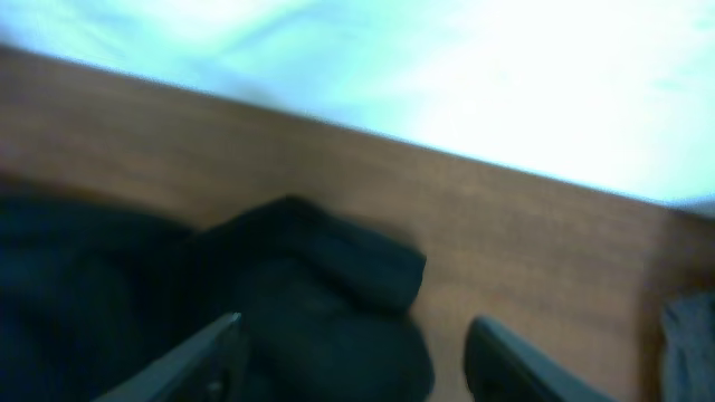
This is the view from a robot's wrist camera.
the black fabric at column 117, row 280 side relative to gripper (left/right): Left.
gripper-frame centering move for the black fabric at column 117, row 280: Left by 0.194 m, then down by 0.111 m.
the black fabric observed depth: 0.294 m.
